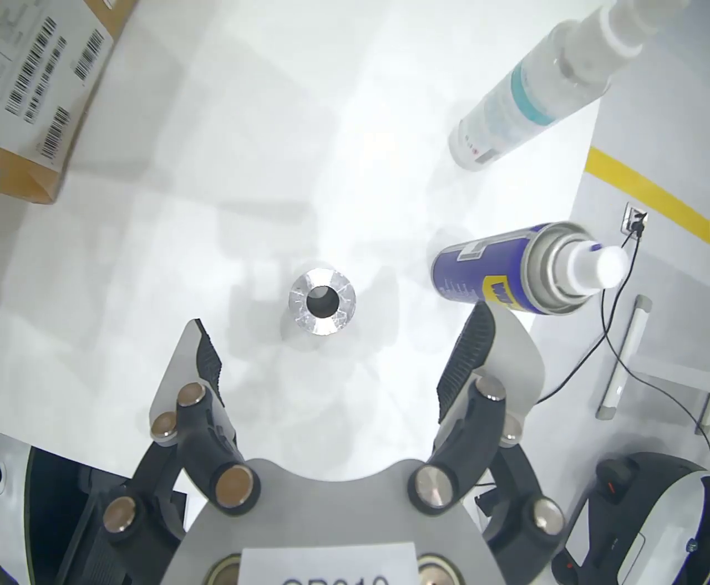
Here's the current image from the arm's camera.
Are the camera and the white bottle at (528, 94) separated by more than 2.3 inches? yes
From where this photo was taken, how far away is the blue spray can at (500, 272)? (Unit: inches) 5 inches
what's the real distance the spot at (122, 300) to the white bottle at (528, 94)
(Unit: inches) 11 inches
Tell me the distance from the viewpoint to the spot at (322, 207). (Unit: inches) 8 inches
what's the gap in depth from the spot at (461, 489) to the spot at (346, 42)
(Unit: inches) 5 inches
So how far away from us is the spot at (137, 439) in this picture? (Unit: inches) 8 inches
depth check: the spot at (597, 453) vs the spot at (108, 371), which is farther the spot at (597, 453)
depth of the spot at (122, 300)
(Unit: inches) 7 inches
